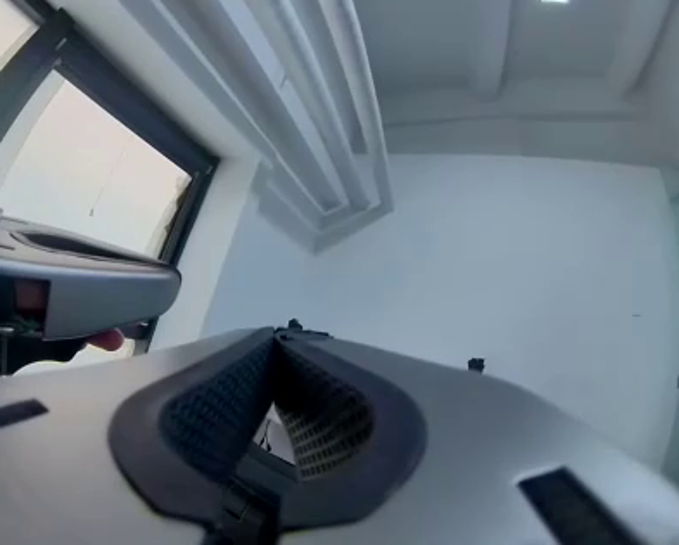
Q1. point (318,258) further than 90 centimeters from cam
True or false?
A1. True.

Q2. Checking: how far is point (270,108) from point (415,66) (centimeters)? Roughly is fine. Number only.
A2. 177

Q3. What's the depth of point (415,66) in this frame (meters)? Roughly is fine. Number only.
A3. 1.95

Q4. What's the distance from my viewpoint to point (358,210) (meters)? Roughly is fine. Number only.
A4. 2.08

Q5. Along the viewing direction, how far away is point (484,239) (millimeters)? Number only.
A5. 1834

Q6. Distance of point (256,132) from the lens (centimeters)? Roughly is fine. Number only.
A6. 103

